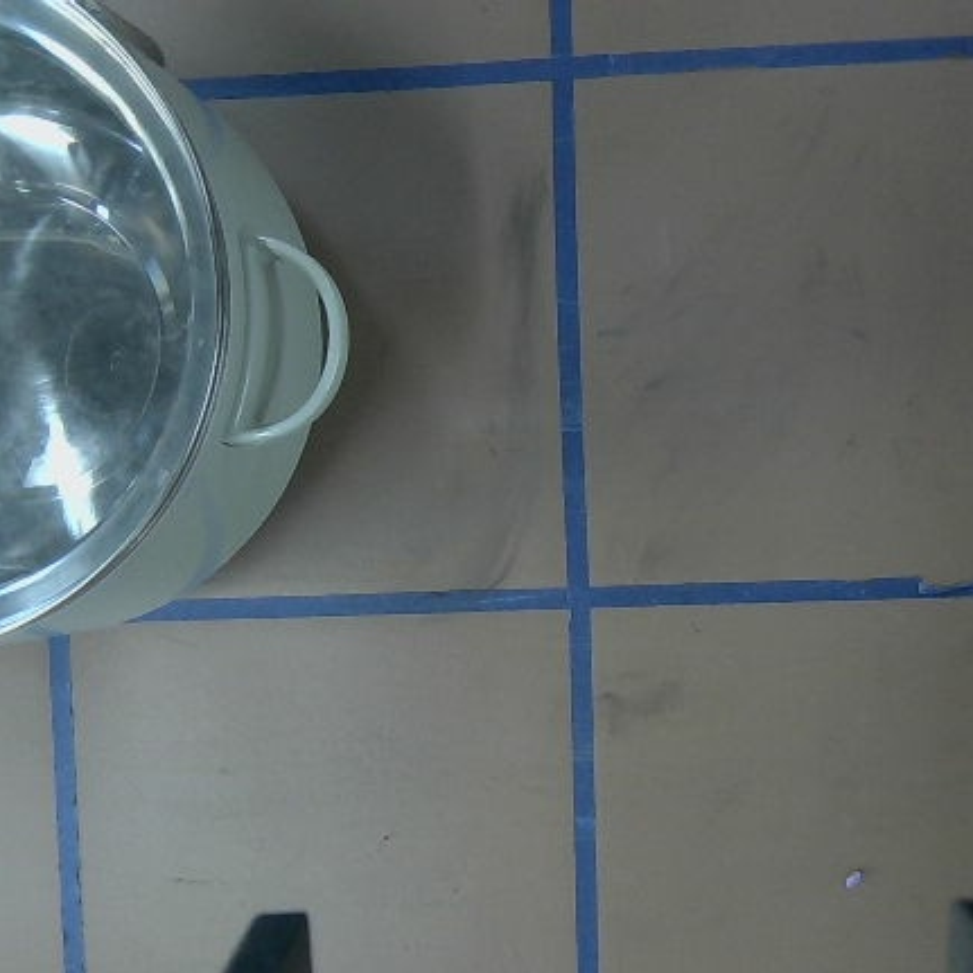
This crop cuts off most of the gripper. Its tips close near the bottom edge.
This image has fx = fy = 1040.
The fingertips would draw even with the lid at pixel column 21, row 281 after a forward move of 10.3 in.
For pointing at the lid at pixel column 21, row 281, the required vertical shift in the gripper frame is up.
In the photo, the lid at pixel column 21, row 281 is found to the left of the gripper.
